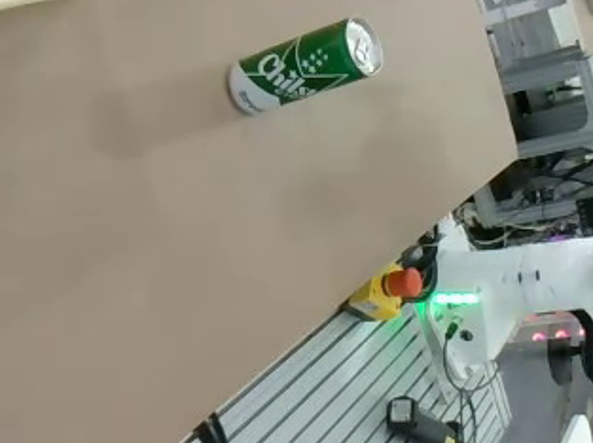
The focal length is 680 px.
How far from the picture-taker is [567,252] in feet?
3.192

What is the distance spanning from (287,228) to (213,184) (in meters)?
0.099

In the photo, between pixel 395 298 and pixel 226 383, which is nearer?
pixel 226 383

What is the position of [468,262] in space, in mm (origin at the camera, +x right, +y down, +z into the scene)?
(278, 63, 1081)

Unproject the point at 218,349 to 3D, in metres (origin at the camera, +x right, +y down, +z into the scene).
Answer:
(-0.065, 0.103, 0.553)

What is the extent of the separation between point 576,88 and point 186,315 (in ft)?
10.511

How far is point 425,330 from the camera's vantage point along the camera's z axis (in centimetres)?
107.4

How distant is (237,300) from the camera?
58.1 cm

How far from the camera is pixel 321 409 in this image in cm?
86.0

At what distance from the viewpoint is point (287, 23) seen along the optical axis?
699 millimetres

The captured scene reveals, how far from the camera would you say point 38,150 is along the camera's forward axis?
45.5 cm

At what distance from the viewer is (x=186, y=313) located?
53.4cm

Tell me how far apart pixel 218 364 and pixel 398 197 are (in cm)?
36.1

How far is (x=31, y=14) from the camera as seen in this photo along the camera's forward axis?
1.514 feet

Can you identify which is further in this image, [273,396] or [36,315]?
[273,396]

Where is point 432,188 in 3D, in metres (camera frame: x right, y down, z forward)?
(0.180, -0.046, 0.899)

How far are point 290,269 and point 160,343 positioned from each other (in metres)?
0.172

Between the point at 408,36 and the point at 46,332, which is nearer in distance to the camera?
the point at 46,332

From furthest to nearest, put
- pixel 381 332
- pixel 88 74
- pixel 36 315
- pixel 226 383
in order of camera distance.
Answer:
pixel 381 332
pixel 226 383
pixel 88 74
pixel 36 315

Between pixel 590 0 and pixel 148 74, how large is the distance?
264.7 cm

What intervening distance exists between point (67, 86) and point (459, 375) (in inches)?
33.00

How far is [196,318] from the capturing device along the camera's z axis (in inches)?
21.33

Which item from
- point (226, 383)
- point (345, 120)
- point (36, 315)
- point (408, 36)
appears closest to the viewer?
point (36, 315)
